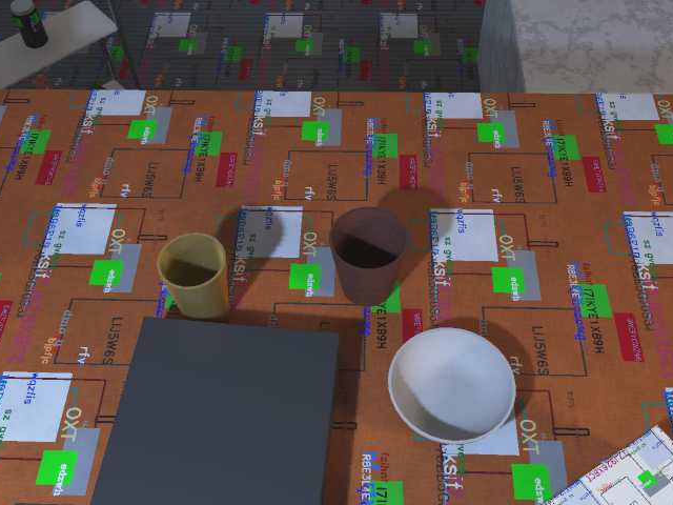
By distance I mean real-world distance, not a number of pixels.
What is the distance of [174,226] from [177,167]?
9.6 cm

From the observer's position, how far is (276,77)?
2.356 m

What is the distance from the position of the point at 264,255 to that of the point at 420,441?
285mm

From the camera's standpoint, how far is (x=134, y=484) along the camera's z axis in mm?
690

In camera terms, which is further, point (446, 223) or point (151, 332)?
point (446, 223)

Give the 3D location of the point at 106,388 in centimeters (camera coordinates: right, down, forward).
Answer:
(-24.2, 14.3, 79.9)

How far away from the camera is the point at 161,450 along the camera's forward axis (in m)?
0.708

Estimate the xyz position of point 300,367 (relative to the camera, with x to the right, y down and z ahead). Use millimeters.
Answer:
(-36, 114, 755)

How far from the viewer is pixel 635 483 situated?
658 mm

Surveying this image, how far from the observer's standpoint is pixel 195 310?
2.583ft

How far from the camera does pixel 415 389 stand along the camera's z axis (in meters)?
0.787

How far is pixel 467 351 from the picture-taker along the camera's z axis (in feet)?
2.614

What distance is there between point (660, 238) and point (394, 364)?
371 millimetres

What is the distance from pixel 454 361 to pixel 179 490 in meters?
0.307

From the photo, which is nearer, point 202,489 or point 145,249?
point 202,489

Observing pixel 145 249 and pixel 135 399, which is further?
pixel 145 249

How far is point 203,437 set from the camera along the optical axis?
715 mm
